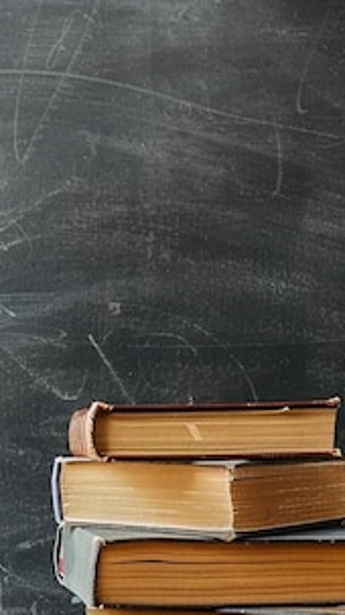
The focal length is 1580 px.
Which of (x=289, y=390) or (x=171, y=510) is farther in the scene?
(x=289, y=390)

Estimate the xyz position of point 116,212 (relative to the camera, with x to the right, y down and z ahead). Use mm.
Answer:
(-70, -120, 1988)

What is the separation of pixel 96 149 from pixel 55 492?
483mm

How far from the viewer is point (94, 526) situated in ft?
5.51

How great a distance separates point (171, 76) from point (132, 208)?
0.18m

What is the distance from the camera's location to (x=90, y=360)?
197cm

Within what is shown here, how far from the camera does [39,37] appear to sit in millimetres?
2013

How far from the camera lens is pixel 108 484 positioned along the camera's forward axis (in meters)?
1.68

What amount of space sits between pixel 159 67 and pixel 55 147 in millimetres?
166

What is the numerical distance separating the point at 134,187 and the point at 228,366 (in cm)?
25

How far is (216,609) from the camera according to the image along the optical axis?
5.31ft

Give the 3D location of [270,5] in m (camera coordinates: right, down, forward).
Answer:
(0.13, -0.39, 2.01)

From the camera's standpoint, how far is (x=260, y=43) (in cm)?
200

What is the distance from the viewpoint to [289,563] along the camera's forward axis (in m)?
1.64

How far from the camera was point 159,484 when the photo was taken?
1645mm

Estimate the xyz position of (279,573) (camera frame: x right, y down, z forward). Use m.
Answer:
(0.11, 0.27, 1.63)

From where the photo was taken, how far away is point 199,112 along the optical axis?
199 centimetres

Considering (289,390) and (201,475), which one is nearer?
(201,475)

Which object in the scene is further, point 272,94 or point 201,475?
point 272,94

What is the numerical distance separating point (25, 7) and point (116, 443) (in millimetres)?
653

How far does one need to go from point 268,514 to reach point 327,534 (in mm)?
67
